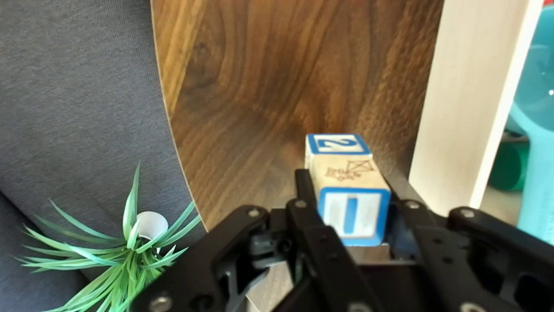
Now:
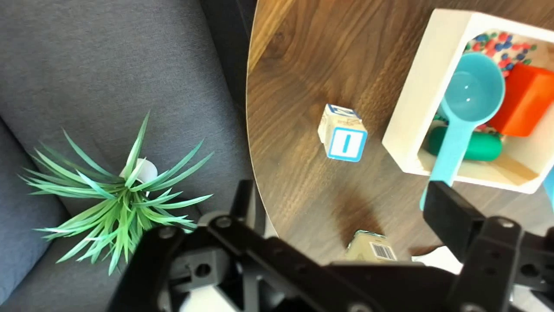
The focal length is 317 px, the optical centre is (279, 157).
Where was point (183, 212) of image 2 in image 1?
hidden
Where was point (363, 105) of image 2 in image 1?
[366, 131]
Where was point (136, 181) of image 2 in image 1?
[143, 239]
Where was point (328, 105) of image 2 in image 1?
[308, 138]
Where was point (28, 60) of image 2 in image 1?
[14, 129]
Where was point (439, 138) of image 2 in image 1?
[507, 164]
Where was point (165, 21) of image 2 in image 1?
[144, 61]
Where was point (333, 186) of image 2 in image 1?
hidden
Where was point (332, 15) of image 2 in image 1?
out of view
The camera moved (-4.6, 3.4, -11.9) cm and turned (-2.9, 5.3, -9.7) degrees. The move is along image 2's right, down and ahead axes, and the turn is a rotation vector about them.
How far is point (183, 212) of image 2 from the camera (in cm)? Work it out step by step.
Same point in image 1: hidden, so can't triangulate
Estimated depth ≈ 102.0 cm
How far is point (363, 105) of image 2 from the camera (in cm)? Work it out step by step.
Same point in image 1: (366, 131)
Lens distortion: small
Without the rotation = (366, 131) rotated by (2.9, -5.3, 9.7) degrees = (340, 128)
Disparity in x = 340 − 363 = -23 px
Pixels from centre = 340 − 279 = 61 px
Depth = (focal length × move right − pixels from centre × move ahead) ÷ disparity = (317 × (-4.6) − 61 × (-11.9)) ÷ (-23) = (-1458.2 − (-725.9)) ÷ (-23) = -732.3 ÷ (-23) = 31.8 cm
